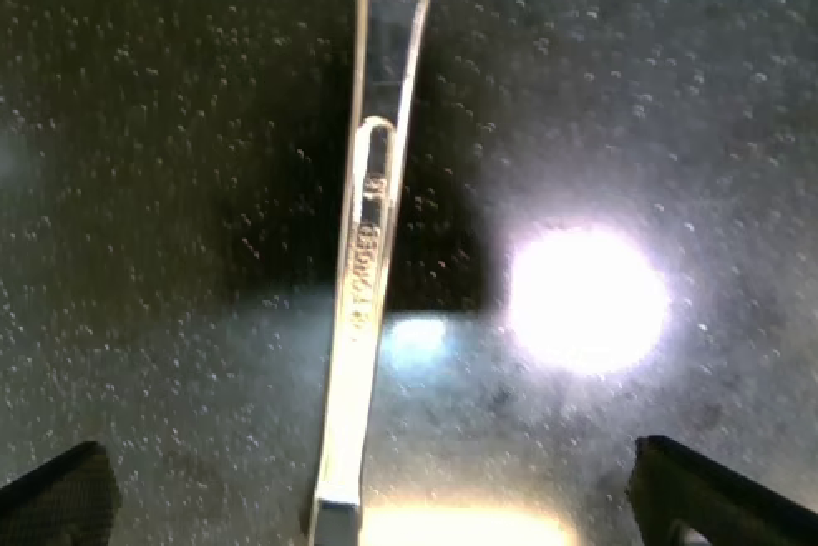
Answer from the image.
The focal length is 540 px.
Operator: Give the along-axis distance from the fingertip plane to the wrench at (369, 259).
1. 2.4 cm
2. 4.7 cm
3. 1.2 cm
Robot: 2. 4.7 cm
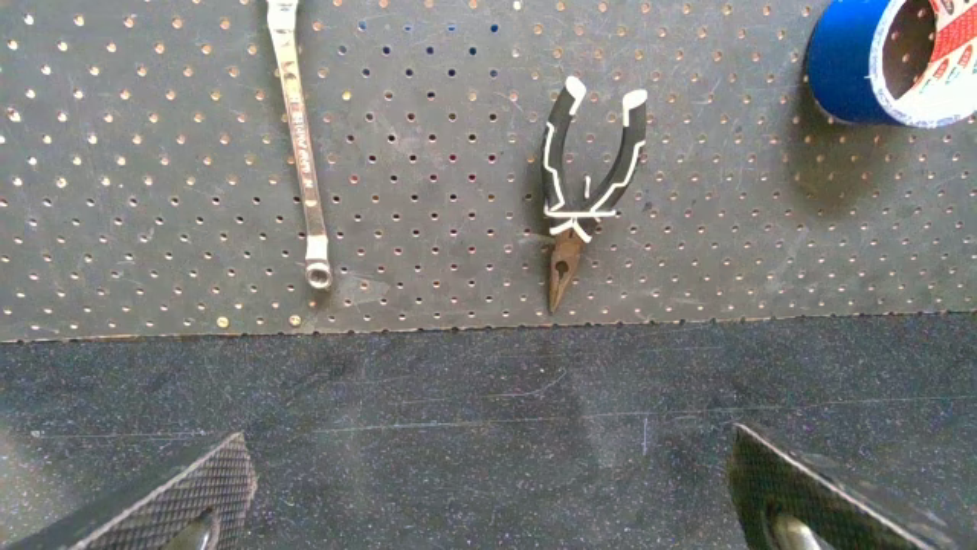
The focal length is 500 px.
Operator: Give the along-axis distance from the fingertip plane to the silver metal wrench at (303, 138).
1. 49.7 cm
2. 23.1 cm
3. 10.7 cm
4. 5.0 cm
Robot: 2. 23.1 cm
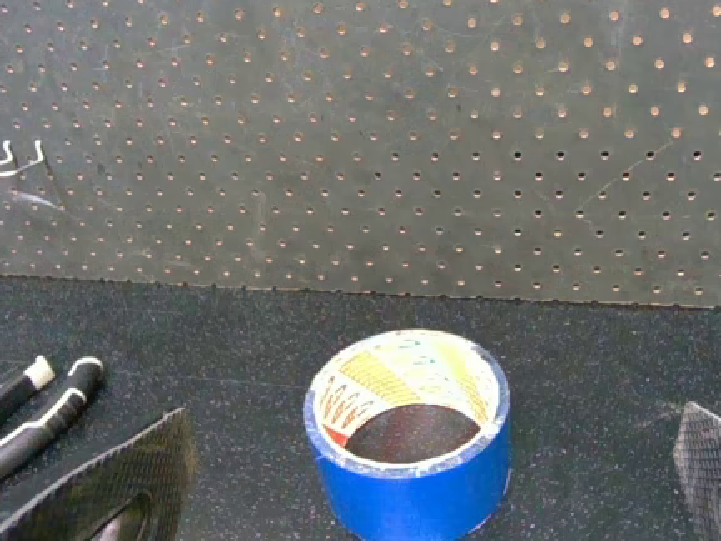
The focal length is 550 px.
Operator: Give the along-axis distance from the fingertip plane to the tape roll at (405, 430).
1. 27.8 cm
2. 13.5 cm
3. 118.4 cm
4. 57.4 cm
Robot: 2. 13.5 cm
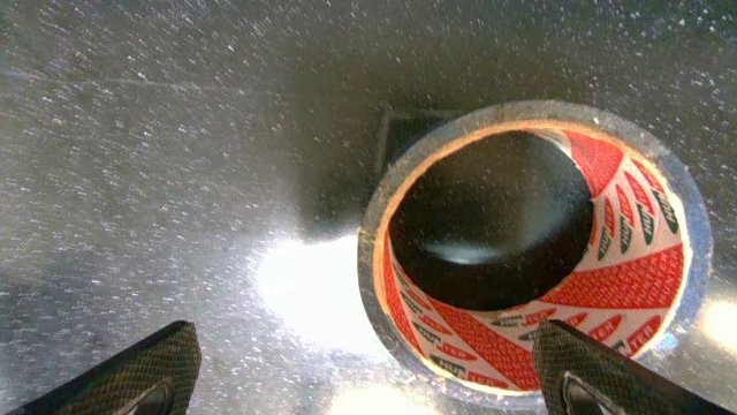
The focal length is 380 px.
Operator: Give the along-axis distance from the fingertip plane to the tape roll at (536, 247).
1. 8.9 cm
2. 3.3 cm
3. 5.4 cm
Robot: 3. 5.4 cm
